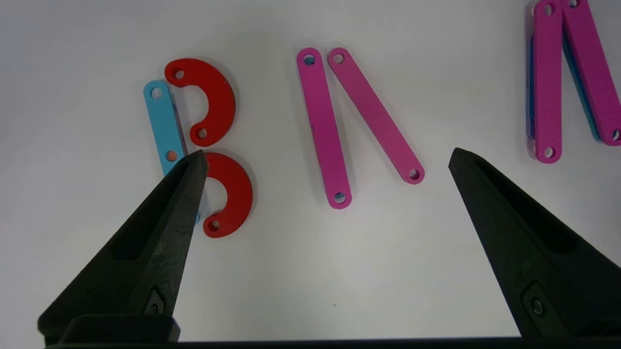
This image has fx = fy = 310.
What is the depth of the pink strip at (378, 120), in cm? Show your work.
Physical size ≈ 13.0 cm
Endpoints: (333, 49), (418, 182)
Size in the image = √((418 - 333)² + (182 - 49)²) = 158 px
Depth = focal length · physical size / size in the image = 310 · 13.0 / 158 = 25.5 cm
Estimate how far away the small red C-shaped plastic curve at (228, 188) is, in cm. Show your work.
Physical size ≈ 6.5 cm
Endpoints: (227, 235), (229, 157)
Size in the image = √((229 - 227)² + (235 - 157)²) = 78 px
Depth = focal length · physical size / size in the image = 310 · 6.5 / 78 = 25.8 cm
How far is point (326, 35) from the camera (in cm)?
25.6
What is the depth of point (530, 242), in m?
0.077
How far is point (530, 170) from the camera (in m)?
0.265
